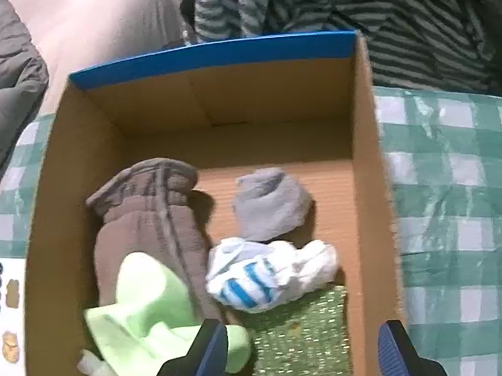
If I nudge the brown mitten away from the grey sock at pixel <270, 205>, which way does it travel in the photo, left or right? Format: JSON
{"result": "left"}

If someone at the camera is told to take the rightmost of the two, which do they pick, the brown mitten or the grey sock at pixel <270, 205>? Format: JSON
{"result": "the grey sock"}

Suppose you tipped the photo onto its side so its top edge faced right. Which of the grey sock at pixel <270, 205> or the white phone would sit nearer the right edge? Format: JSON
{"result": "the grey sock"}

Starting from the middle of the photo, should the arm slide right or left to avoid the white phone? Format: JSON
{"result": "right"}

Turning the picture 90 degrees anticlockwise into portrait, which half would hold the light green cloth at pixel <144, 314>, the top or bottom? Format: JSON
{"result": "bottom"}

